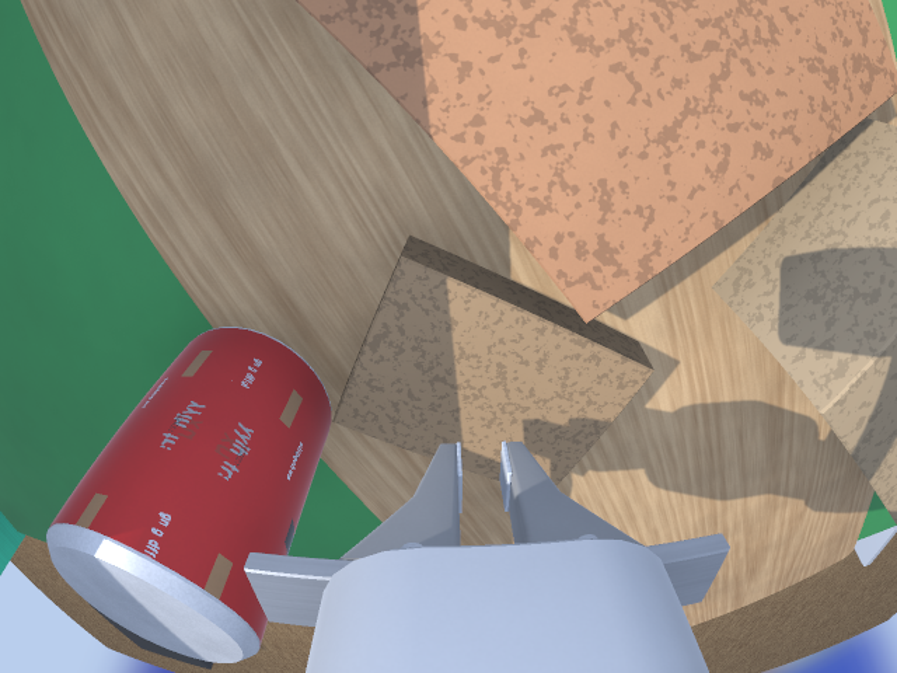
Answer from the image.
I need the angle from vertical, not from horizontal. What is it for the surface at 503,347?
90°
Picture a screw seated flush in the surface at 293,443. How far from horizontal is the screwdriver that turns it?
0°
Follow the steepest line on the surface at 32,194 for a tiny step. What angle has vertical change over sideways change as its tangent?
0°
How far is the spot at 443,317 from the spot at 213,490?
9 centimeters
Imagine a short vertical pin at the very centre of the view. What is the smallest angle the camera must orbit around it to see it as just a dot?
31°
